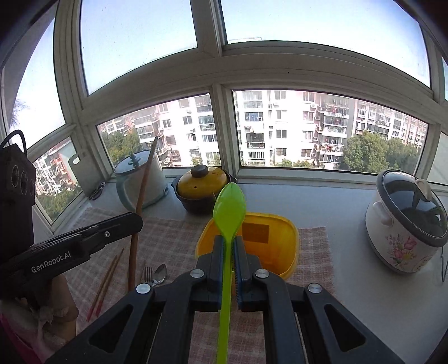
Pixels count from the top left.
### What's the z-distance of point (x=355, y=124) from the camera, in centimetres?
About 42.0 centimetres

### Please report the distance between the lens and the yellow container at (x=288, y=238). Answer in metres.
About 0.261 metres

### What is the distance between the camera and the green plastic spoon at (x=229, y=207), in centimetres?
About 12.6 centimetres

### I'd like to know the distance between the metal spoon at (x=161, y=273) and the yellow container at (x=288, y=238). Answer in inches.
About 11.5 inches

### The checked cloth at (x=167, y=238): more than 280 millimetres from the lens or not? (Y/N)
Y

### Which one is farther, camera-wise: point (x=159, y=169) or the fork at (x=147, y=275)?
Point (x=159, y=169)

